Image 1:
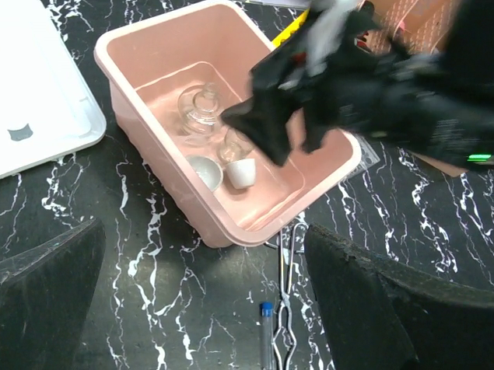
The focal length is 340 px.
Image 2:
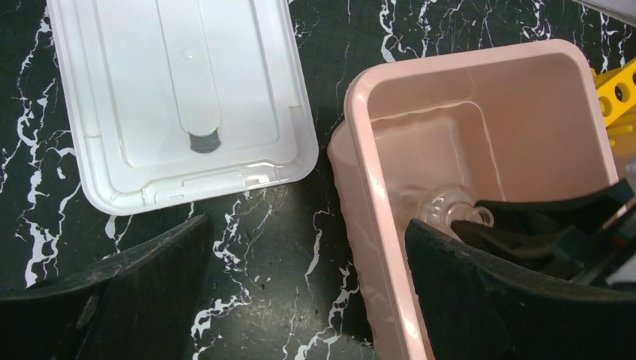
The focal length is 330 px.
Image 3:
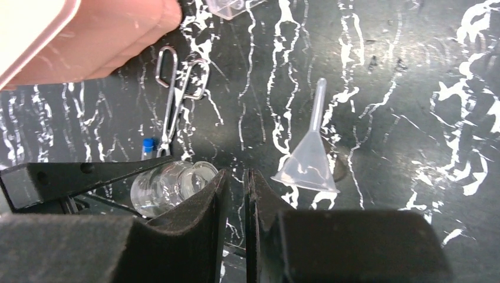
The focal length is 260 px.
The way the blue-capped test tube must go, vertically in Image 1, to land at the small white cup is up.
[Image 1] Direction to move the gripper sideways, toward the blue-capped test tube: right.
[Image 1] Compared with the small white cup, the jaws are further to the left in the image.
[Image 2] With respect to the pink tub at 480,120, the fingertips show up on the left side of the frame.
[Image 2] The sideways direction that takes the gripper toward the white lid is left.
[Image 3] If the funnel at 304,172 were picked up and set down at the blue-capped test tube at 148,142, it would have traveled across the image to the left.
